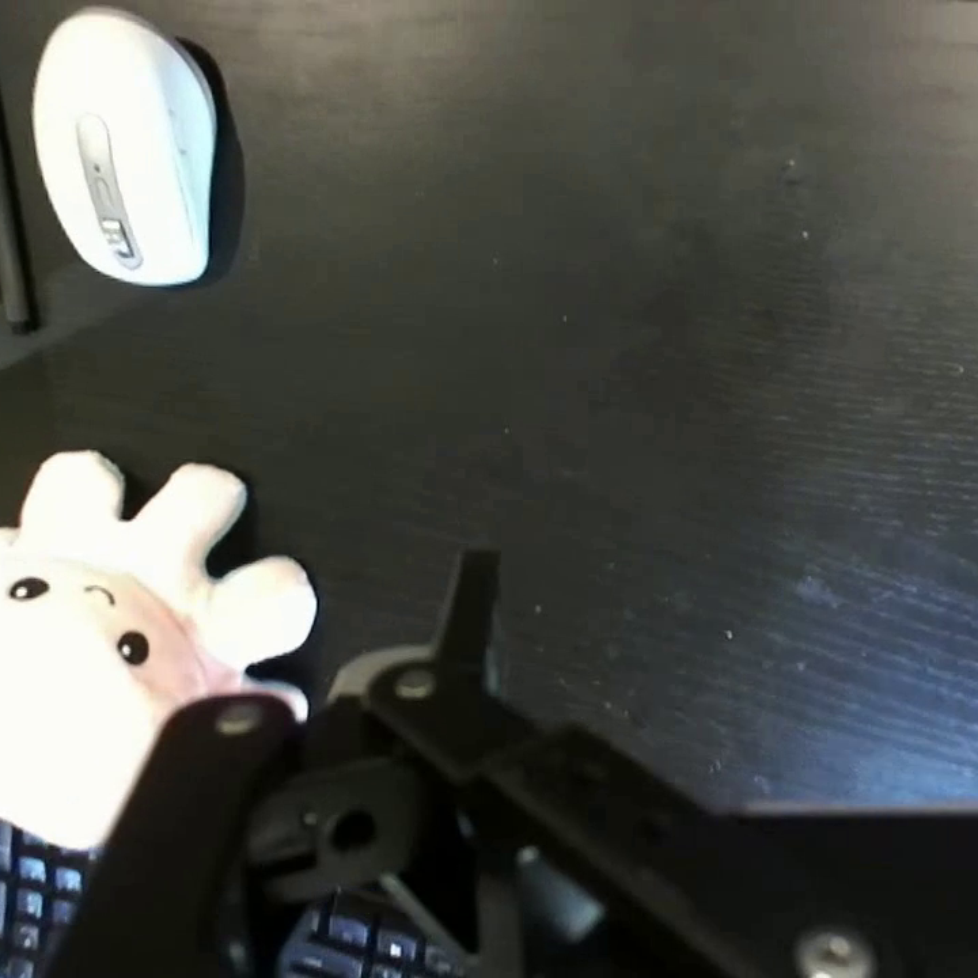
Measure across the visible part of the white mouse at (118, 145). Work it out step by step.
Real size ≈ 6.3 cm
Edges: (35, 140), (213, 151)
Apparent size = √((213 - 35)² + (151 - 140)²) = 178 px
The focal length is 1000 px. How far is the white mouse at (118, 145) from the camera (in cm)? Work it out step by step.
Depth = focal length × real size / apparent size = 1000 × 6.3 / 178 = 35.4 cm
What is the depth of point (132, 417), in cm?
43.2
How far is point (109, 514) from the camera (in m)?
0.422
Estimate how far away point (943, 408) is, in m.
0.373
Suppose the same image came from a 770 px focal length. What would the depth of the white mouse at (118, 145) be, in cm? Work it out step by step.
Depth = focal length × real size / apparent size = 770 × 6.3 / 178 = 27.3 cm
